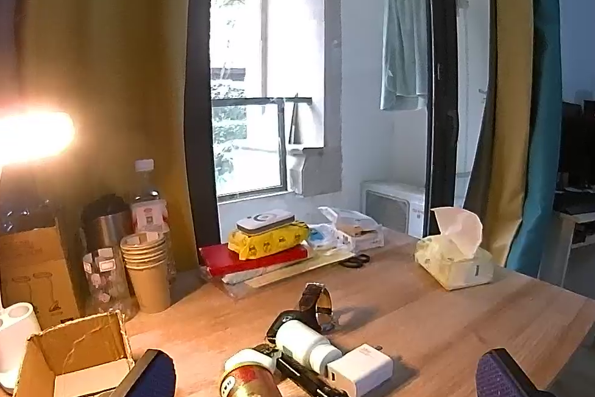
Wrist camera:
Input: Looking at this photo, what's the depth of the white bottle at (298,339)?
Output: approx. 406 mm
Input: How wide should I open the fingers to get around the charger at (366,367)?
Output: approx. 62 mm
